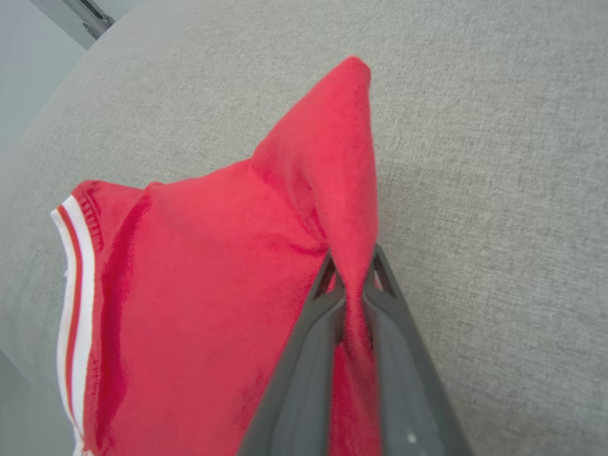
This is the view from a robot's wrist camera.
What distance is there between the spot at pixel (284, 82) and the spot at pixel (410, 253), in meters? The distance is about 0.166 meters.
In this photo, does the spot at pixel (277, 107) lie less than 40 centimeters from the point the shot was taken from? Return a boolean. true
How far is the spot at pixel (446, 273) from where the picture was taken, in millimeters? 137 millimeters or so.
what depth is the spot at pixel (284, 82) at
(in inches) 9.4 inches from the camera.
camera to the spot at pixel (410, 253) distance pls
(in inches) 5.8 inches or so.
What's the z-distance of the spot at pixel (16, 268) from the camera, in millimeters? About 322 millimeters from the camera.
